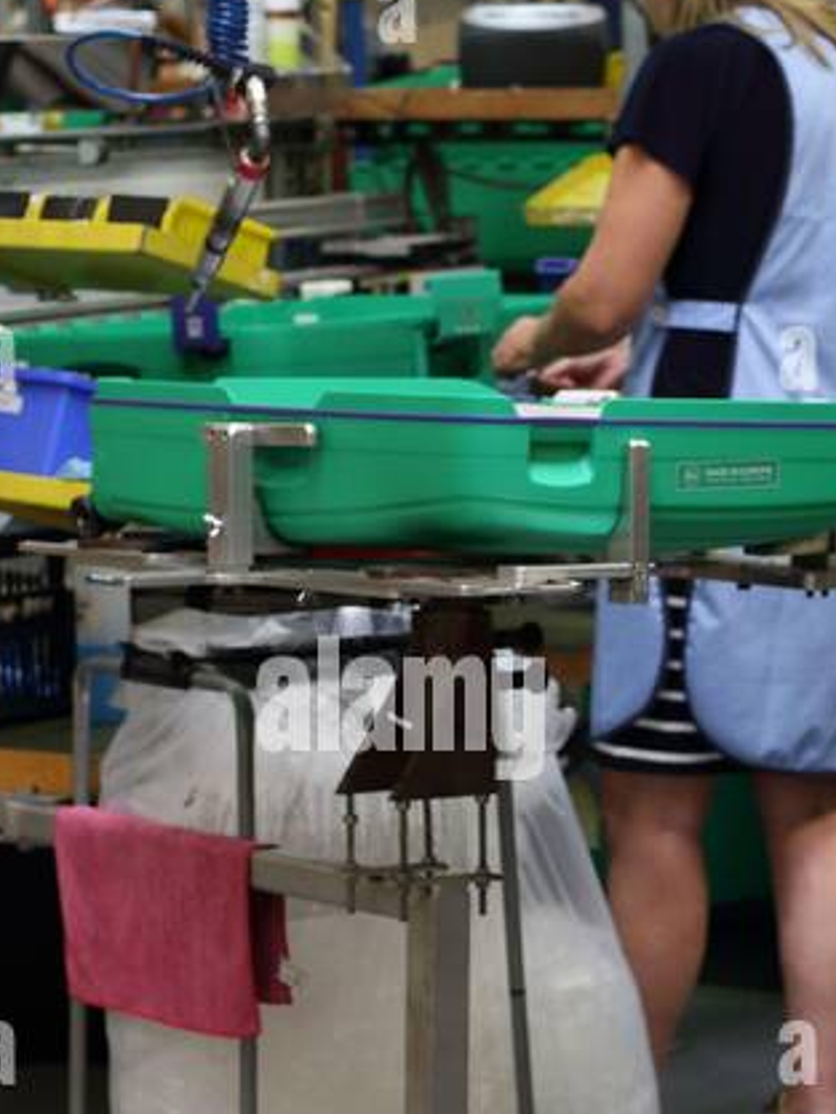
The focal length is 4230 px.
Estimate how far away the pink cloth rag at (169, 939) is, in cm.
441.8
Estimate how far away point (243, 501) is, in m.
4.090
